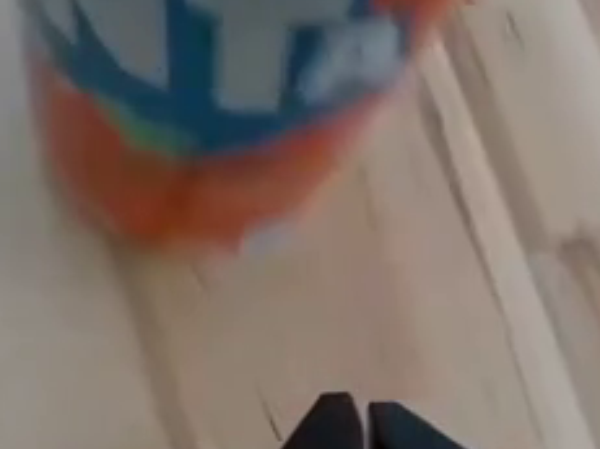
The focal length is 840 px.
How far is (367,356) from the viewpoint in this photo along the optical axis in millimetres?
188

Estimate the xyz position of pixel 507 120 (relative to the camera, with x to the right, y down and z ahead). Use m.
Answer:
(0.053, -0.026, 0.217)

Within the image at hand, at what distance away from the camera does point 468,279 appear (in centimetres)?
20.0

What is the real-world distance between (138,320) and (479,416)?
0.08 meters

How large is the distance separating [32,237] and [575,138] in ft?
0.45

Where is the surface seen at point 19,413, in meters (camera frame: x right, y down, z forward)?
(-0.056, 0.038, 0.167)

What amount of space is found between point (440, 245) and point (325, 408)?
0.352ft

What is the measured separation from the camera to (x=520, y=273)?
0.669 feet

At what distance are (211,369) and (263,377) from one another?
0.037 feet

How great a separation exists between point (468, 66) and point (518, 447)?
96 millimetres

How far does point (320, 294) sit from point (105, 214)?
2.00 inches

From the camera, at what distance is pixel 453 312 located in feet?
0.64

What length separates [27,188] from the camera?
18.2 centimetres

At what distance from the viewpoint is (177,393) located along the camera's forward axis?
0.577 feet

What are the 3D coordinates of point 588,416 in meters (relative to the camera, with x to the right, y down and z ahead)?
(0.068, 0.046, 0.196)

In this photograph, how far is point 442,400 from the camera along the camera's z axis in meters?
0.19

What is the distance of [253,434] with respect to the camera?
177 mm

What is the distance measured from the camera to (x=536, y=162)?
0.21m
